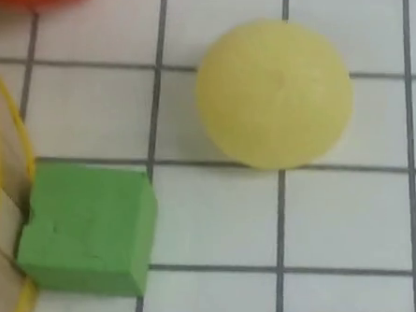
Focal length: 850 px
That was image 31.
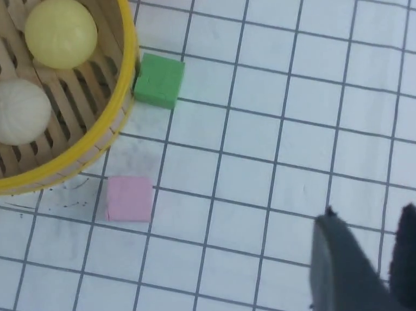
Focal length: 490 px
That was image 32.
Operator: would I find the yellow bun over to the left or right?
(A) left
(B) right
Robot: (A)
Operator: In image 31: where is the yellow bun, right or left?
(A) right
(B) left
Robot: (A)
